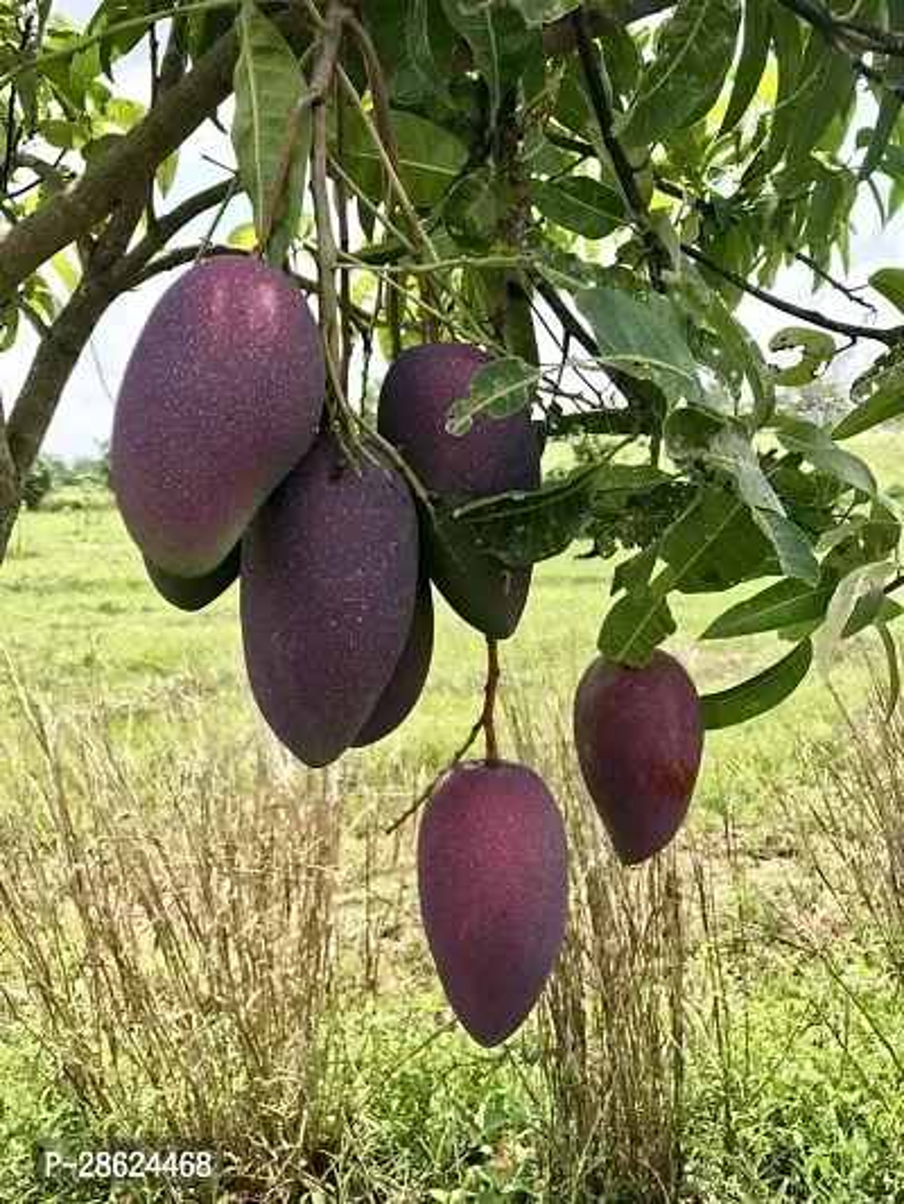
Question: What's the z-distance of the thin twig at pixel (x=471, y=737) from the camera?
Answer: 1151 mm

Question: Looking at this photo, is the spot at pixel (x=649, y=114) or the cluster of mangoes farther from where the picture was taken?
Answer: The spot at pixel (x=649, y=114)

Question: What's the distance to the green leaf at pixel (x=532, y=520) from the camera position?
Answer: 1038 mm

Question: Which is nearer to us in this shot, the purple mango at pixel (x=328, y=597) or the spot at pixel (x=606, y=780)?
Answer: The purple mango at pixel (x=328, y=597)

Question: How far is the cluster of mangoes at pixel (x=371, y=597) located from the thin twig at pixel (x=471, y=737)?
Answer: 182 mm

Question: What is the depth value of the spot at pixel (x=545, y=520)?
Answer: 1041 mm

